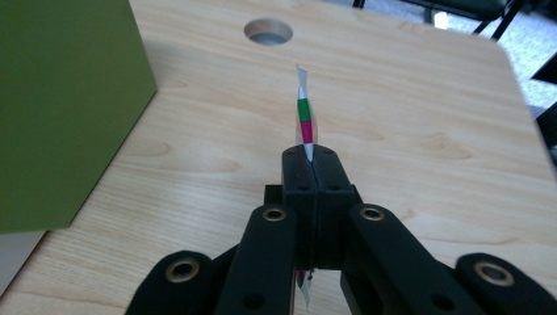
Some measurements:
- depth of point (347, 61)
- 275mm
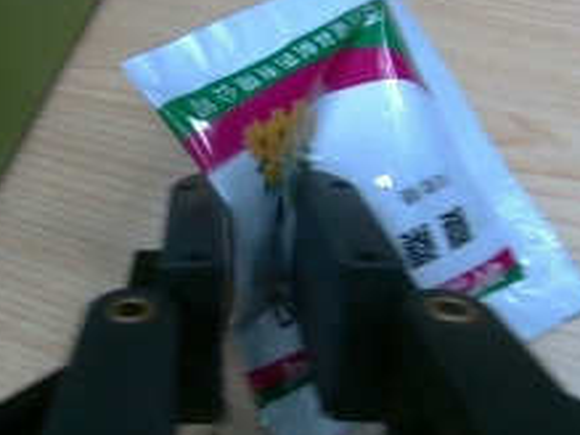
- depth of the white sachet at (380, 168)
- 99mm
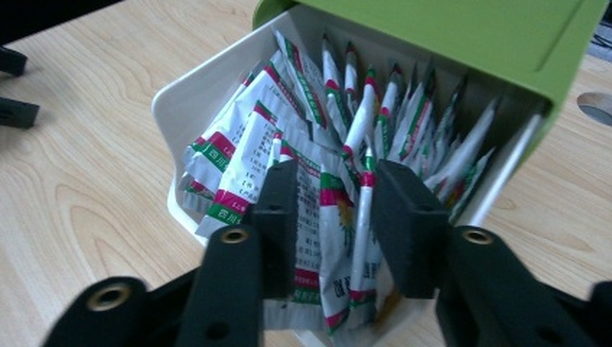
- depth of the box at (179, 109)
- 151mm
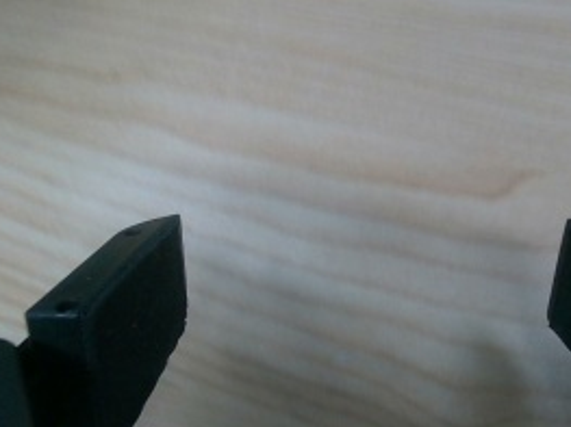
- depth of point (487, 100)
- 150mm
